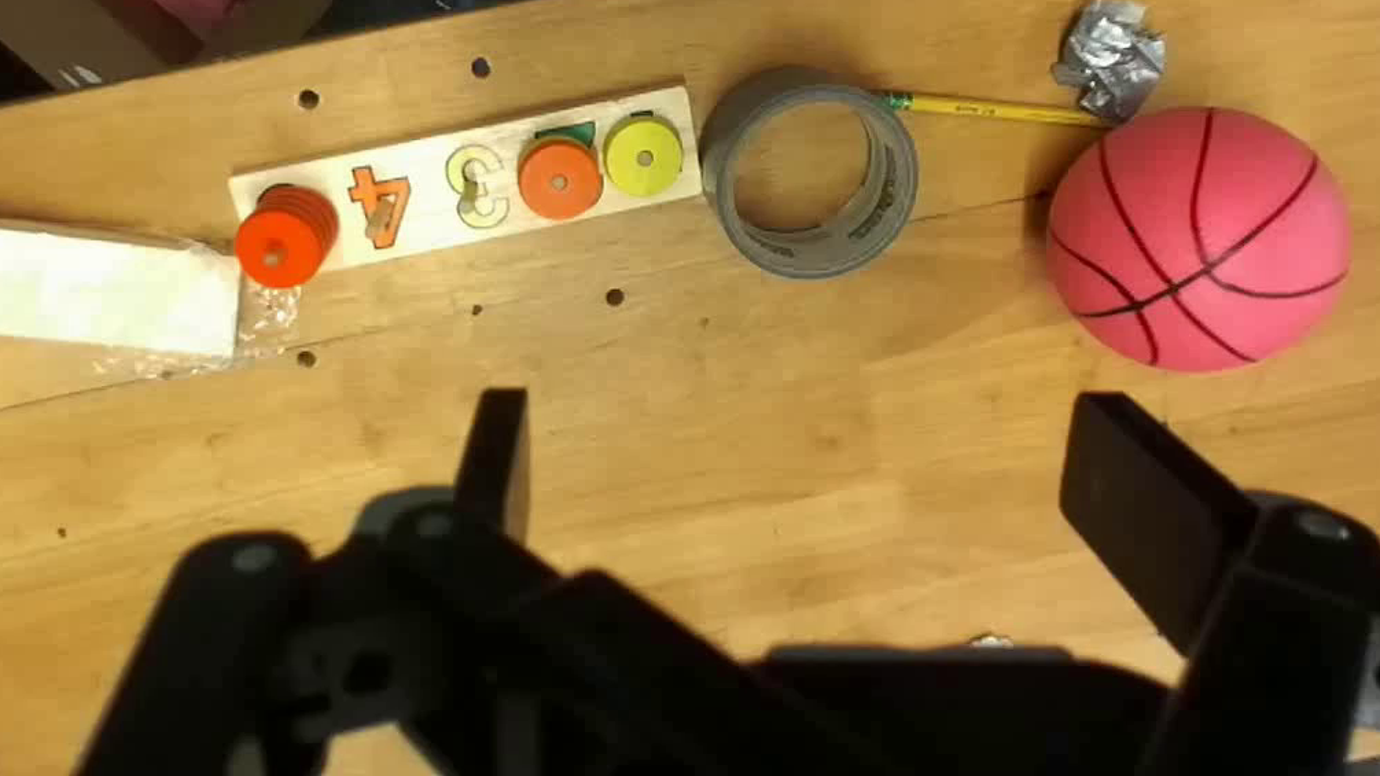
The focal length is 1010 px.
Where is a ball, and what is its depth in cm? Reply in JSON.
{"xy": [1202, 231], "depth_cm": 41.6}
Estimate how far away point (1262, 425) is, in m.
0.57
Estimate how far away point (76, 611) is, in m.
0.55
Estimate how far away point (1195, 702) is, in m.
0.08
